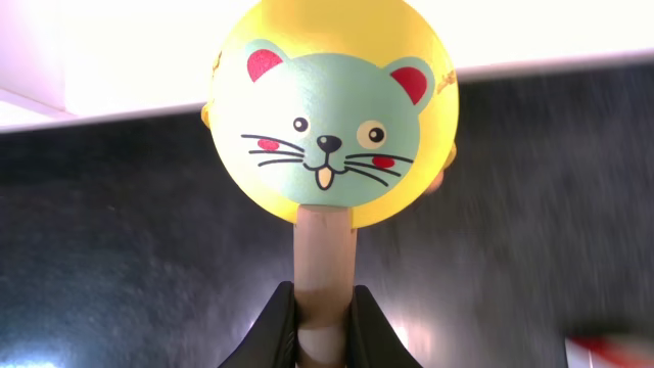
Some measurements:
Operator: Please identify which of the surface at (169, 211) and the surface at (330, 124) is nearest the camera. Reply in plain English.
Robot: The surface at (330, 124) is the nearer one.
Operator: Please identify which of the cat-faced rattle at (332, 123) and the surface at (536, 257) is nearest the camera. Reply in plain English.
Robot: The cat-faced rattle at (332, 123) is the nearer one.
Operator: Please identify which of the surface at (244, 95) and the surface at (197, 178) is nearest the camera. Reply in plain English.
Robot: The surface at (244, 95) is the nearer one.
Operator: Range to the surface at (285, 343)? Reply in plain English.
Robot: That's 6.7 centimetres.
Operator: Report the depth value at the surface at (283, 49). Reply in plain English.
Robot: Somewhere near 7.0 centimetres.
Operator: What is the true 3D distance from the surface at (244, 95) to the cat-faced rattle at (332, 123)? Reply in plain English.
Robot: Just about 2.1 centimetres.
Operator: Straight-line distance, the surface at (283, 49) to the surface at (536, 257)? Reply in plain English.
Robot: Looks like 26.4 centimetres.
